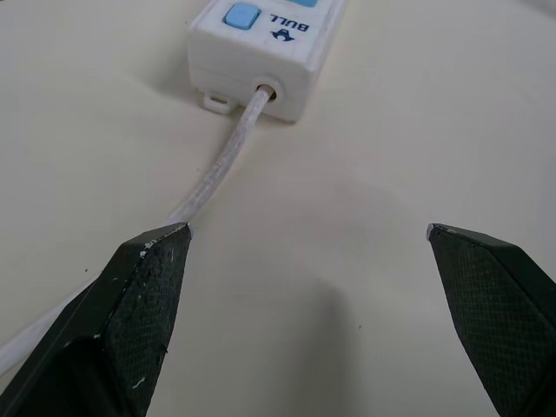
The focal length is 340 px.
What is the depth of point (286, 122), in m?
0.173
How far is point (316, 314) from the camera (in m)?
0.125
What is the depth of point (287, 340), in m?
0.118
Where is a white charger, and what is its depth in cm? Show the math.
Position in the image: (248, 45)
Endpoints: (188, 60), (323, 60)
Size in the image = 323 − 188 = 135 px
True size ≈ 5.9 cm
Depth = focal length × true size ÷ size in the image = 340 × 5.9 ÷ 135 = 14.9 cm
